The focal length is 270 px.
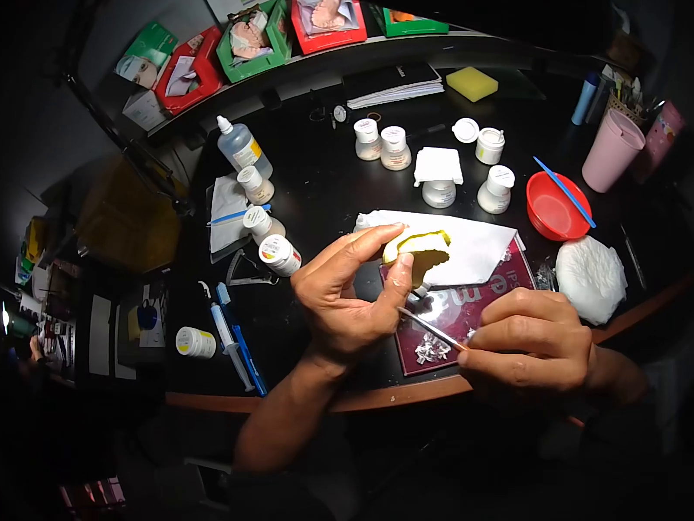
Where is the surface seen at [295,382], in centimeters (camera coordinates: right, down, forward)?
(-5.1, 11.6, 23.3)

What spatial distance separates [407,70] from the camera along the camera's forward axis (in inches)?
18.81

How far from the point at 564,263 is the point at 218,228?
55.3 centimetres

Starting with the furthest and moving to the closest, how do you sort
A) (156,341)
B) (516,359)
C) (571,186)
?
1. (156,341)
2. (571,186)
3. (516,359)

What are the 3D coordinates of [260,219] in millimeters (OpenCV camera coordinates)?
(-122, -57, 358)

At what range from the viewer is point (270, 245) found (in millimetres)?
344

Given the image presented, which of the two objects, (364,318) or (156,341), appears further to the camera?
(156,341)

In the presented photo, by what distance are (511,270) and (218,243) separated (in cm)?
46.3

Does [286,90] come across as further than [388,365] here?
Yes

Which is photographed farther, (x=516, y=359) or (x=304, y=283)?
(x=304, y=283)

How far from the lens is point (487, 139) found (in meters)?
0.35

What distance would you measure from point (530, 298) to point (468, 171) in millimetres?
323

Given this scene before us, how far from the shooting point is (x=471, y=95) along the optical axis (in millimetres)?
443

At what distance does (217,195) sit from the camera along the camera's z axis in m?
0.48

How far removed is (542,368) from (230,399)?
1.132ft

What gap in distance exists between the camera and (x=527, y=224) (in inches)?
12.62

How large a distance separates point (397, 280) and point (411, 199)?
278 mm

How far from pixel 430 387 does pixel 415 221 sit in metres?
0.22

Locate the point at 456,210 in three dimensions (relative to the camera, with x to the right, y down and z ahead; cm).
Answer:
(16.2, -7.6, 37.0)

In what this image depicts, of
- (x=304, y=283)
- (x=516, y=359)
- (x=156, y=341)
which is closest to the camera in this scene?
(x=516, y=359)

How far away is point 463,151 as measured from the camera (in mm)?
400

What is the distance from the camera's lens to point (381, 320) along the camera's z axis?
0.20 meters

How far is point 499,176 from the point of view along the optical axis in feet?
0.98
